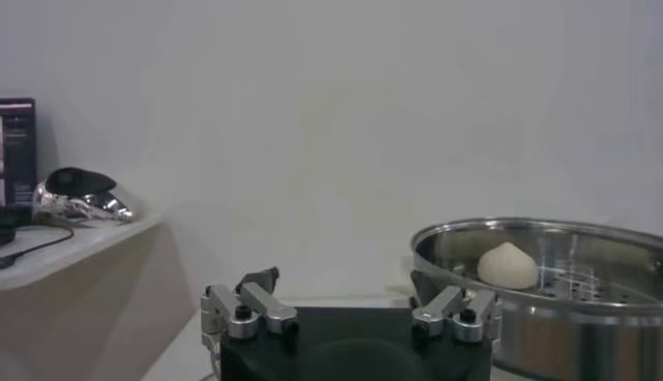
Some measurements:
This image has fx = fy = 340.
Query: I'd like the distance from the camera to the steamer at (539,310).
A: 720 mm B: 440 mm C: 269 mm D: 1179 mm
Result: C
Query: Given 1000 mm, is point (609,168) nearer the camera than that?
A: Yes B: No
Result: A
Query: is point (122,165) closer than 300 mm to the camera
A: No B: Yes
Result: A
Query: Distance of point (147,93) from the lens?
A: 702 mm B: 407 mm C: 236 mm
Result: A
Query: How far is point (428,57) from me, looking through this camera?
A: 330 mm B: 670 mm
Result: B
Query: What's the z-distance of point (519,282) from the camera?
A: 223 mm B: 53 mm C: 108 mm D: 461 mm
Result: D
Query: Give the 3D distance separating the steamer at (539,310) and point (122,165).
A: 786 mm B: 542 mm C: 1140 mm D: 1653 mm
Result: A
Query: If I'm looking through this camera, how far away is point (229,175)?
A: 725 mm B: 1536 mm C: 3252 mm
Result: A
